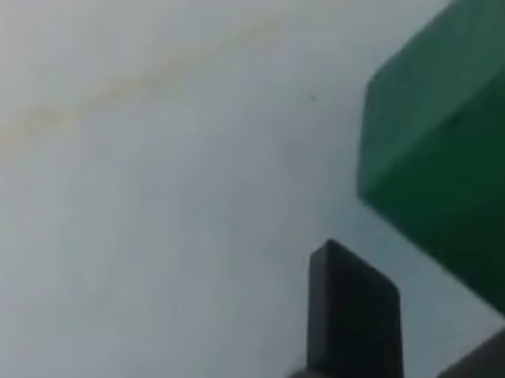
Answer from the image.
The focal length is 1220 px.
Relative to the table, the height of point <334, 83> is 0.0 cm.
